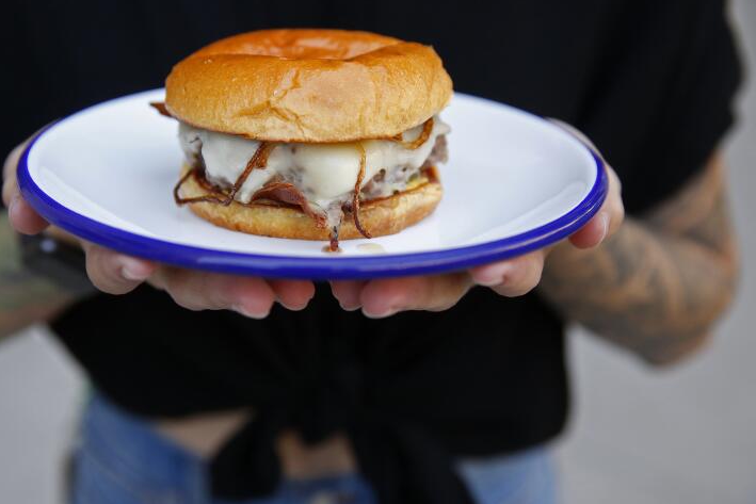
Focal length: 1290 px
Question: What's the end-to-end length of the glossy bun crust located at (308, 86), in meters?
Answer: 0.110

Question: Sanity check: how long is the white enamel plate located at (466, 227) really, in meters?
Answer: 0.233

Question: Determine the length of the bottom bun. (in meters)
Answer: 0.095

